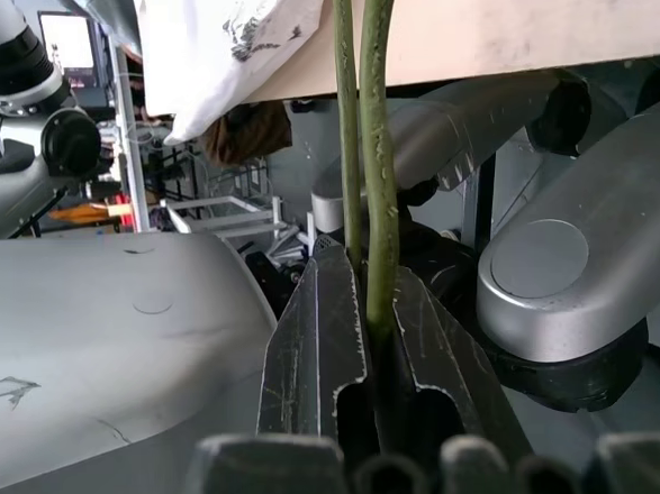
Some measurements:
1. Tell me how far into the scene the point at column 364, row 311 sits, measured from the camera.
I'd estimate 2.8 inches.
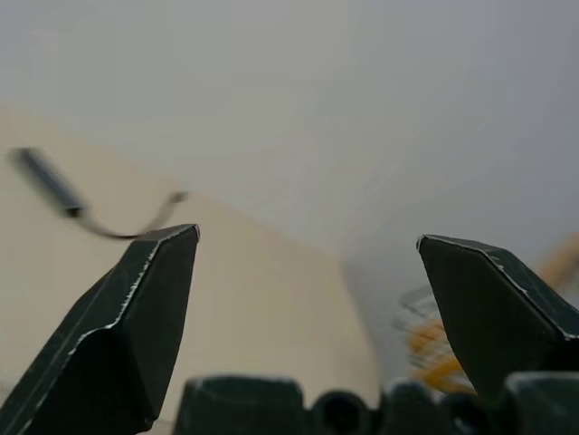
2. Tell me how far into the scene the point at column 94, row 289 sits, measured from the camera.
I'd estimate 2.6 inches.
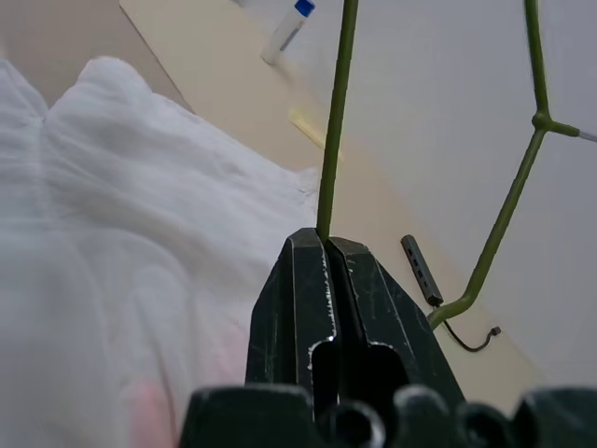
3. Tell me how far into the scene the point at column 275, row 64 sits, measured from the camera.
I'd estimate 28.2 inches.
